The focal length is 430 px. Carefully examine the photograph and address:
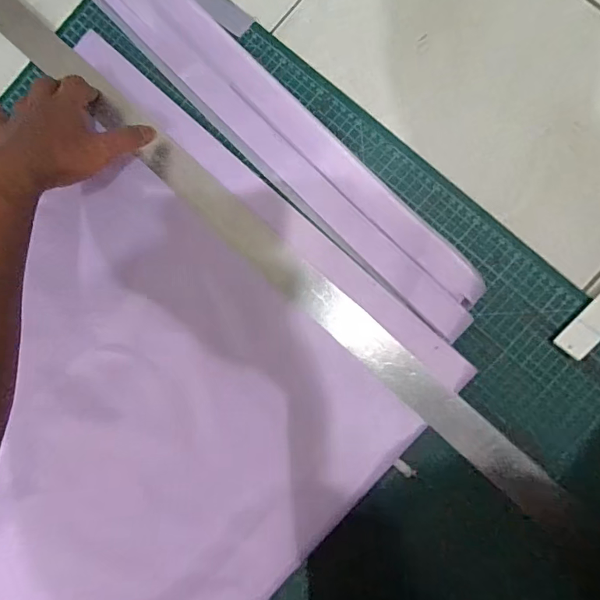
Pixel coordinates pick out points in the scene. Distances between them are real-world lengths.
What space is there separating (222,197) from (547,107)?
0.328 meters

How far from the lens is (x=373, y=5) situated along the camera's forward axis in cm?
41.9

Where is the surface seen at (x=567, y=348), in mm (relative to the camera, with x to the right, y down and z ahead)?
(241, 40, 425)

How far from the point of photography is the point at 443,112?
0.423 meters

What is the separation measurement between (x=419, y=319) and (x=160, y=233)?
0.265m

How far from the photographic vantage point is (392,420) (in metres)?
0.434

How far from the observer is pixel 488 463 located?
0.443 m

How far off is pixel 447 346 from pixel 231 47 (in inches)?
14.12

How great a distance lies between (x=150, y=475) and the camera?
17.33 inches

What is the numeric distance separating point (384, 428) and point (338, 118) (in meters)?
0.302

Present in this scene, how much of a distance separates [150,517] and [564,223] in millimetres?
488

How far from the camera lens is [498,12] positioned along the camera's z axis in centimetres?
41.3

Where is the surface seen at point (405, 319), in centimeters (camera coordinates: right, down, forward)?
(9.8, 1.5, 42.5)

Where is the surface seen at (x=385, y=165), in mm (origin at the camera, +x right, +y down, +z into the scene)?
(83, -135, 424)

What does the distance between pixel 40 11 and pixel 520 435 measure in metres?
0.642

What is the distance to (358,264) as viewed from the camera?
42.3cm

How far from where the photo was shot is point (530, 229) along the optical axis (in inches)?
17.07

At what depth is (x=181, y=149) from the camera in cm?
41.3
